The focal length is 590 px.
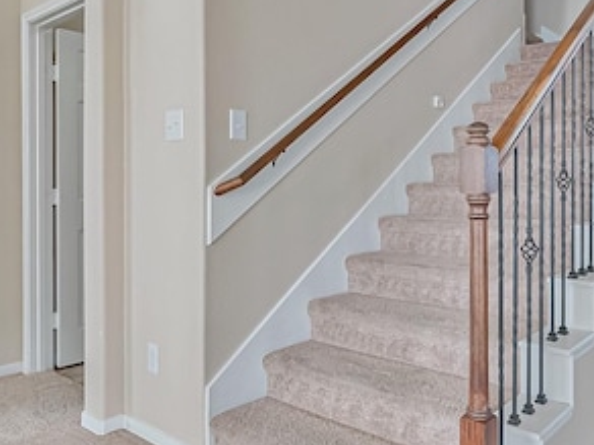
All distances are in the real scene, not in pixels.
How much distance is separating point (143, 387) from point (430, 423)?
1.31m

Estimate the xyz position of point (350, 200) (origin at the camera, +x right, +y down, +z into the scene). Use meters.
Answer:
(0.28, -0.12, 2.94)

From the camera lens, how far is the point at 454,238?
2764 mm

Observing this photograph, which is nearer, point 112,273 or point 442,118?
point 112,273

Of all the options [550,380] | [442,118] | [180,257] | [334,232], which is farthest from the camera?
[442,118]

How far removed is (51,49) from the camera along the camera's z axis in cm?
362

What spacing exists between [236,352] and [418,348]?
733 millimetres

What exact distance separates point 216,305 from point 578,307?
54.7 inches

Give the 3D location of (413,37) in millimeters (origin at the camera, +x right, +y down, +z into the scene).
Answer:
(665, -1045, 3172)

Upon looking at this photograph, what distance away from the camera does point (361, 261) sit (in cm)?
288

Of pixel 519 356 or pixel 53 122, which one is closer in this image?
pixel 519 356

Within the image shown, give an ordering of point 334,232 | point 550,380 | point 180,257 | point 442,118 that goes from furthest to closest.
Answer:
point 442,118 > point 334,232 > point 180,257 > point 550,380

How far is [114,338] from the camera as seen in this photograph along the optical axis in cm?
278

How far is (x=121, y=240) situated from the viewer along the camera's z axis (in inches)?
108

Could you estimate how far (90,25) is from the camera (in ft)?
8.89

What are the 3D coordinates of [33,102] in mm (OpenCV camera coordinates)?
(-1503, -712, 3598)

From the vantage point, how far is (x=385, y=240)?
3076 mm

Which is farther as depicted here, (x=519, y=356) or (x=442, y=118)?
(x=442, y=118)

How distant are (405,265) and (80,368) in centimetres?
221

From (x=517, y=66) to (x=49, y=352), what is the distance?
11.7 feet

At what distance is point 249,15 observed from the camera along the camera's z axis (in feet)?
7.92

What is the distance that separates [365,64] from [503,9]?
67.6 inches

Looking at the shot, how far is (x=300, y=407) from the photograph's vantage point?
2451mm
